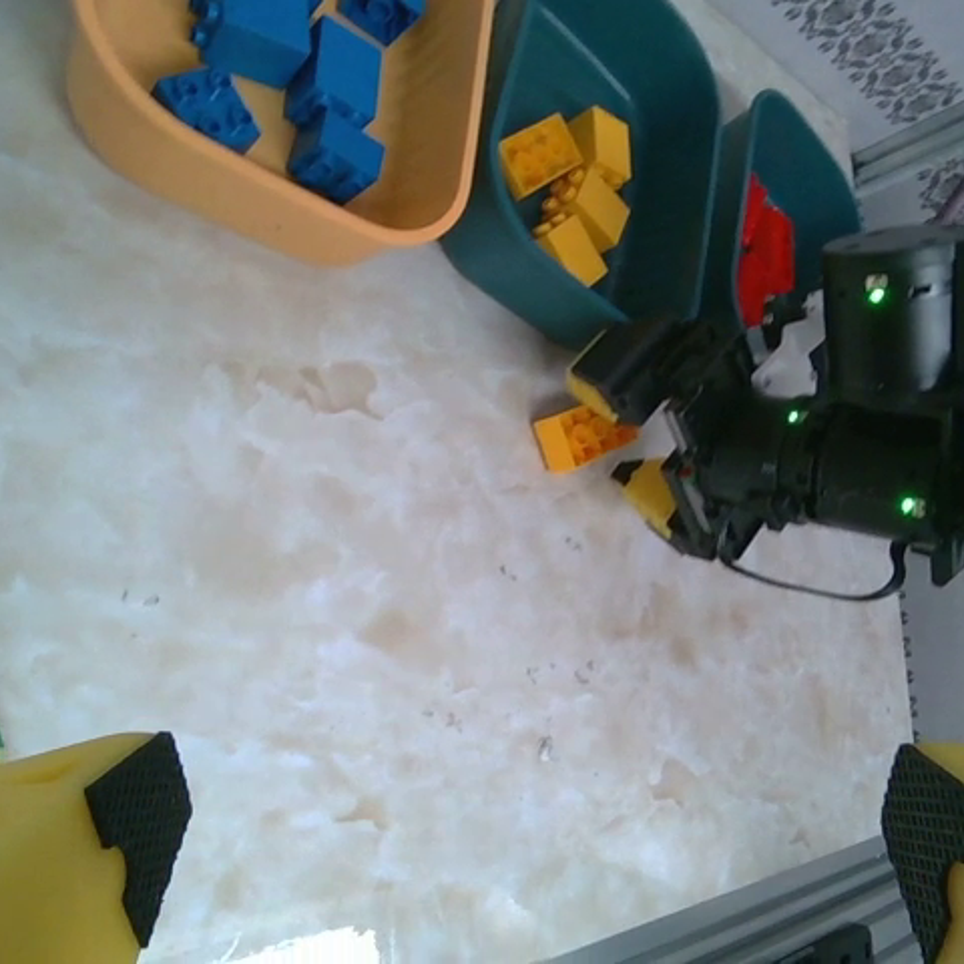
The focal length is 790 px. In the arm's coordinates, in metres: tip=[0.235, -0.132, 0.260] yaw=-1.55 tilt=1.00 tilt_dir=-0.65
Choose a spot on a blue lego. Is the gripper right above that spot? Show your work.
Blue lego: pixel (338, 79)
Spot straight below the gripper: (30, 724)
Offset right in the picture ~ 0.070 m
Offset up in the picture ~ 0.279 m
Picture right, in the arm's axes = (cos(yaw), sin(yaw)) = (cos(-1.55), sin(-1.55)) = (0.021, -1.000)
Picture up, in the arm's axes = (-sin(yaw), cos(yaw)) = (1.000, 0.021)
Move = offset right * picture right + offset up * picture up = 0.070 * (0.021, -1.000) + 0.279 * (1.000, 0.021) = (0.280, -0.064) m
New position = tip + move = (0.235, -0.132) + (0.280, -0.064) = (0.515, -0.196) m
Distance to move = sqrt(0.280**2 + (-0.064)**2) = 0.287 m
Lined up (within 0.02 m)? 0.287 >= 0.02, so no
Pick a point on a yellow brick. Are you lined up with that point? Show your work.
Yellow brick: pixel (539, 151)
Spot straight below the gripper: (30, 724)
Offset right in the picture ~ 0.205 m
Offset up in the picture ~ 0.317 m
Picture right, in the arm's axes = (cos(yaw), sin(yaw)) = (cos(-1.55), sin(-1.55)) = (0.021, -1.000)
Picture up, in the arm's axes = (-sin(yaw), cos(yaw)) = (1.000, 0.021)
Move = offset right * picture right + offset up * picture up = 0.205 * (0.021, -1.000) + 0.317 * (1.000, 0.021) = (0.321, -0.198) m
New position = tip + move = (0.235, -0.132) + (0.321, -0.198) = (0.556, -0.330) m
Distance to move = sqrt(0.321**2 + (-0.198)**2) = 0.377 m
Lined up (within 0.02 m)? 0.377 >= 0.02, so no
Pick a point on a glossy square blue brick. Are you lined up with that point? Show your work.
Glossy square blue brick: pixel (334, 161)
Spot straight below the gripper: (30, 724)
Offset right in the picture ~ 0.075 m
Offset up in the picture ~ 0.240 m
Picture right, in the arm's axes = (cos(yaw), sin(yaw)) = (cos(-1.55), sin(-1.55)) = (0.021, -1.000)
Picture up, in the arm's axes = (-sin(yaw), cos(yaw)) = (1.000, 0.021)
Move = offset right * picture right + offset up * picture up = 0.075 * (0.021, -1.000) + 0.240 * (1.000, 0.021) = (0.242, -0.070) m
New position = tip + move = (0.235, -0.132) + (0.242, -0.070) = (0.477, -0.202) m
Distance to move = sqrt(0.242**2 + (-0.070)**2) = 0.252 m
Lined up (within 0.02 m)? 0.252 >= 0.02, so no
